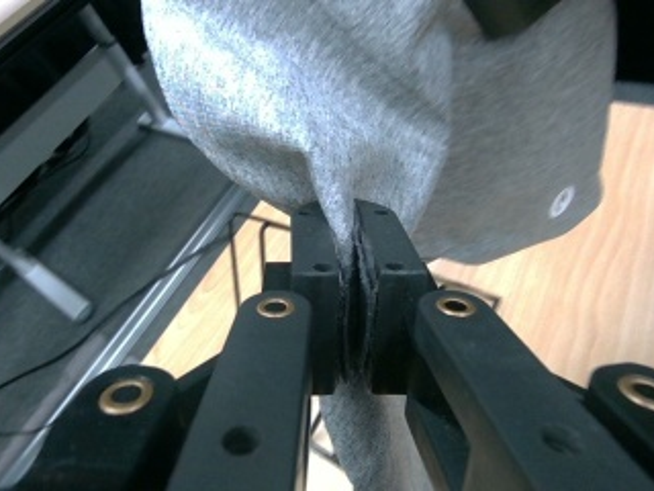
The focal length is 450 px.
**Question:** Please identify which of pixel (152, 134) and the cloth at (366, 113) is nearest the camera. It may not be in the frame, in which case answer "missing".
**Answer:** cloth at (366, 113)

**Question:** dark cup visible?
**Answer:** No.

